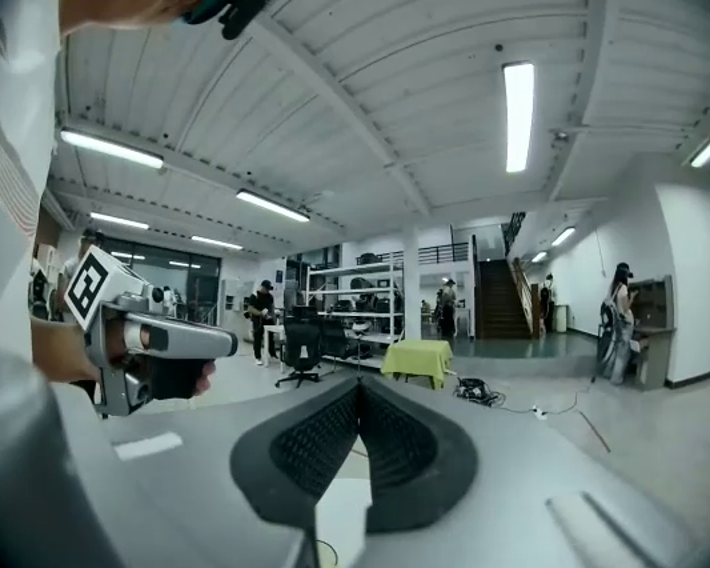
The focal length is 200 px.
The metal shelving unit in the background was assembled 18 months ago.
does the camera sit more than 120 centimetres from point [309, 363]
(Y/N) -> Y
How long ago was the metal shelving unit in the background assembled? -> 18 months ago
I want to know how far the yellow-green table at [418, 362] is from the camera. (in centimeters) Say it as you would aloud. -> Two hundred nineteen centimetres
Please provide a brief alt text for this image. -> Gripper's view of a busy indoor workshop
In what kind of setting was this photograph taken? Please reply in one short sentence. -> It was taken in a large indoor workspace with a staircase, shelving and several people.
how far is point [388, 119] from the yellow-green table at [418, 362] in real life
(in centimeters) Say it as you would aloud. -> Two hundred sixty-three centimetres
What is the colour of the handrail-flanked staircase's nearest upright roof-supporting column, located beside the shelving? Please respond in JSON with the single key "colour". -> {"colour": "white"}
